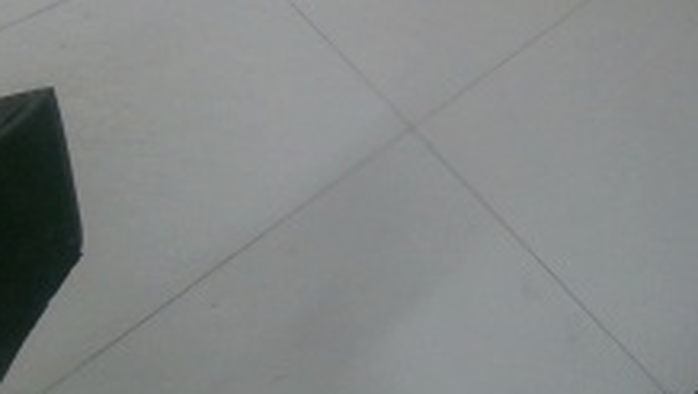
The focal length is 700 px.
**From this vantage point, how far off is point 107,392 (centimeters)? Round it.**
That's 16 cm.

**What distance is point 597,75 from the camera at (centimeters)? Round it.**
Roughly 23 cm from the viewpoint.

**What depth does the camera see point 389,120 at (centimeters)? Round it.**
21 cm or so.

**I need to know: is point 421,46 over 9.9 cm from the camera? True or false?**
true

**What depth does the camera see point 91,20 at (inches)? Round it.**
The depth is 8 in.

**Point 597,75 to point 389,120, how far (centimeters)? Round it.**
My estimate is 8 cm.

